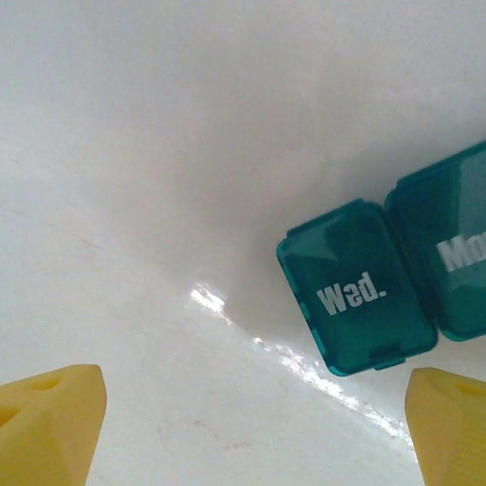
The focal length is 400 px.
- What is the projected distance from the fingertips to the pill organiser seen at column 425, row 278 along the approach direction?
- About 0.010 m
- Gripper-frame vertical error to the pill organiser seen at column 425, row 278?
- Up: 0.023 m
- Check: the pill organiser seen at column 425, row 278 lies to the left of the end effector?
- No
